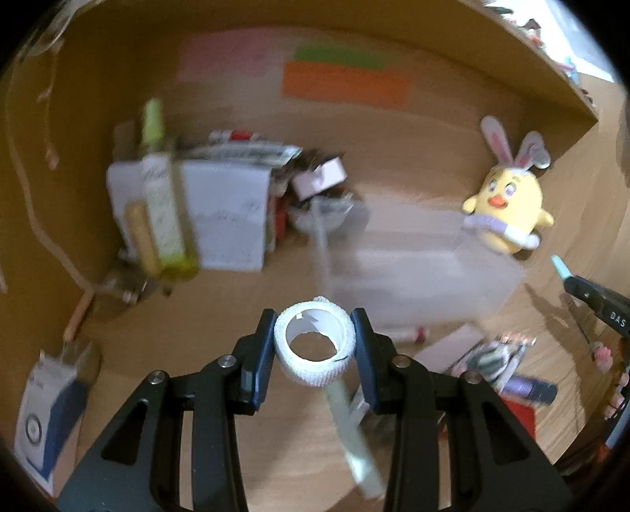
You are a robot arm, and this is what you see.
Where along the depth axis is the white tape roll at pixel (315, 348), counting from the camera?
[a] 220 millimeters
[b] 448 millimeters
[a]

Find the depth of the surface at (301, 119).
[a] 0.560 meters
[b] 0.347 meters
[b]

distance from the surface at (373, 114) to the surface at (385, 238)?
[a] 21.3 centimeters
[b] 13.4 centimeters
[a]

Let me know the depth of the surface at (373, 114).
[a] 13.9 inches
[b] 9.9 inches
[a]

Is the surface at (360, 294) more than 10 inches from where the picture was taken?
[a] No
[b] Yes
[a]

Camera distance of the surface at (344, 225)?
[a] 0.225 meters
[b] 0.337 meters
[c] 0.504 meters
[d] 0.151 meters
[b]

